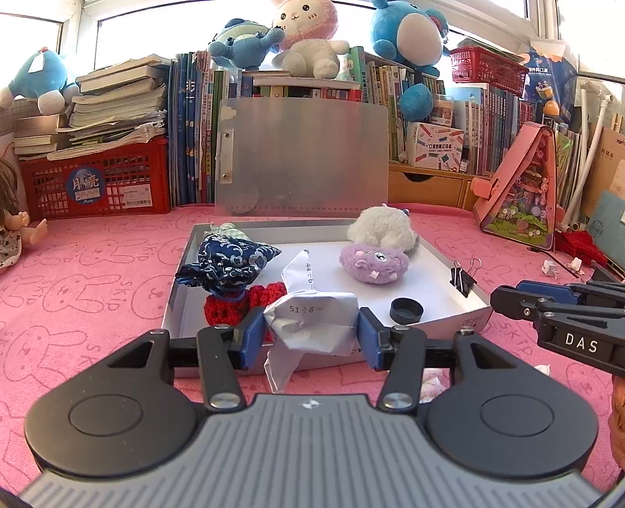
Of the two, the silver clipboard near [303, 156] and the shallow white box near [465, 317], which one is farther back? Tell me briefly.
The silver clipboard.

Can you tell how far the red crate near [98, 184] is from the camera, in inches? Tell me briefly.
I'd say 17.4 in.

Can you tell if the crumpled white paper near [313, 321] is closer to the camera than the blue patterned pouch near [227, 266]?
Yep.

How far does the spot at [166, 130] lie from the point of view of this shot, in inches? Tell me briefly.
The spot at [166, 130] sits about 17.3 in away.

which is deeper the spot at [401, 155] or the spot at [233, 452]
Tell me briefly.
The spot at [401, 155] lies farther out.

